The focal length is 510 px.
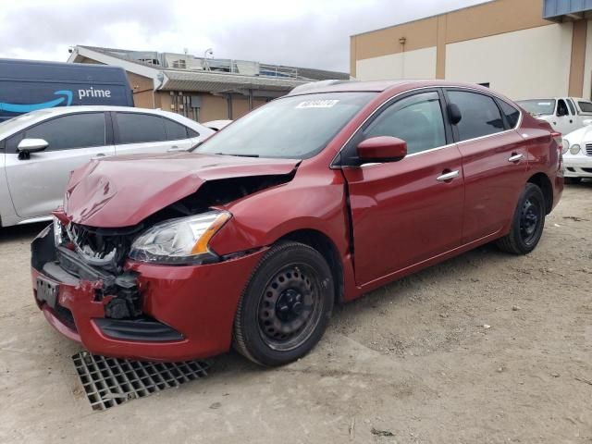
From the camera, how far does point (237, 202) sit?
102 inches

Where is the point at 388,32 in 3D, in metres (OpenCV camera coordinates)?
(5.02, -10.21, 27.28)

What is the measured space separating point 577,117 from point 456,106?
12451mm

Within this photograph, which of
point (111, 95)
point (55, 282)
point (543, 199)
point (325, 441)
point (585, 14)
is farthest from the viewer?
point (585, 14)

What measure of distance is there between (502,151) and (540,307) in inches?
51.0

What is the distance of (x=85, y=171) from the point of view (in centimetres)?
323

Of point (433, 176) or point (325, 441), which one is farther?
point (433, 176)

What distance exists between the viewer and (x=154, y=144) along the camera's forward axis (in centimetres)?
617

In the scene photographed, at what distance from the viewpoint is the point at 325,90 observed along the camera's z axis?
384 cm

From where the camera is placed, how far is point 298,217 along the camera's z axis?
271 cm

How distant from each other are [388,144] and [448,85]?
1336 mm

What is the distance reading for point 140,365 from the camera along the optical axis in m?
2.89

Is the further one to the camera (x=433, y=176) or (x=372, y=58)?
(x=372, y=58)

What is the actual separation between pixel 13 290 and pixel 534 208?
178 inches

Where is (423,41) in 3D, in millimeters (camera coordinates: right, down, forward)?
(6449, -9169, 25625)

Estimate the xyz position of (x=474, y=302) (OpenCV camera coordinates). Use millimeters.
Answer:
(1291, 587, 3664)

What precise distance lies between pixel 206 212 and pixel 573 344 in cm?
226

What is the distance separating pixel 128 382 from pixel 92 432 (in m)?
0.44

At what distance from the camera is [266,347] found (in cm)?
268

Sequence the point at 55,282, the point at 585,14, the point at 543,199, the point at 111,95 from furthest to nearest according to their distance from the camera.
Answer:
1. the point at 585,14
2. the point at 111,95
3. the point at 543,199
4. the point at 55,282

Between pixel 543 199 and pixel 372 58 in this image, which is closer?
pixel 543 199

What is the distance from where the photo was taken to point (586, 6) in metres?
17.5

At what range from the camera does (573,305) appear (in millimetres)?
3535
